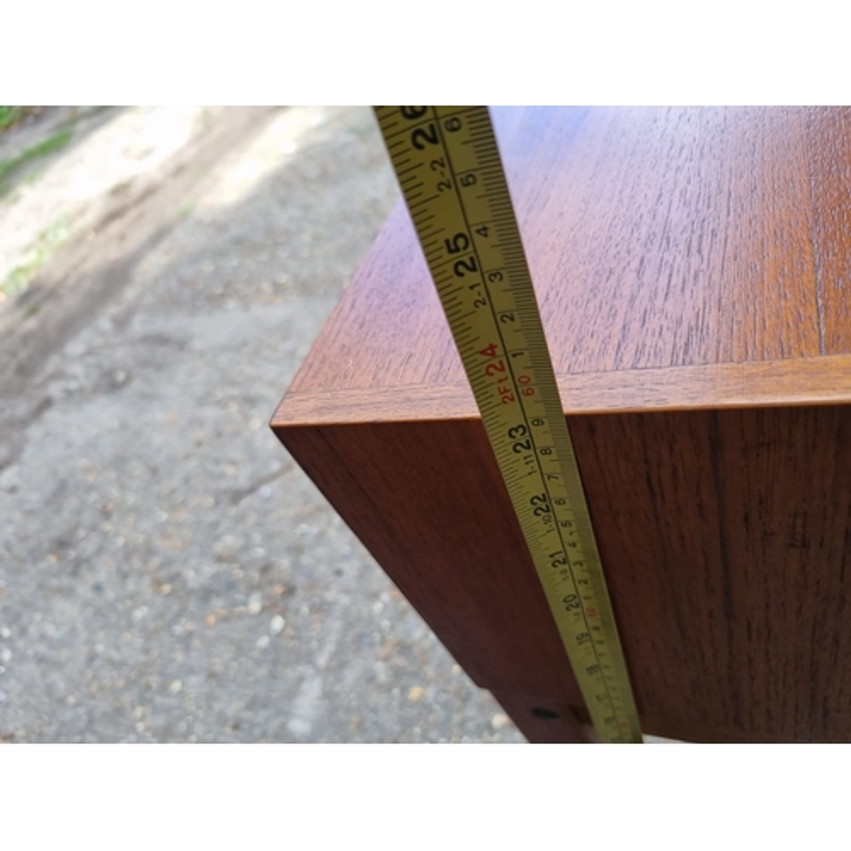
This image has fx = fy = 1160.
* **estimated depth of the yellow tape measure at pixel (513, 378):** 30.1cm.
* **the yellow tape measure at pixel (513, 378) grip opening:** 1.9cm.
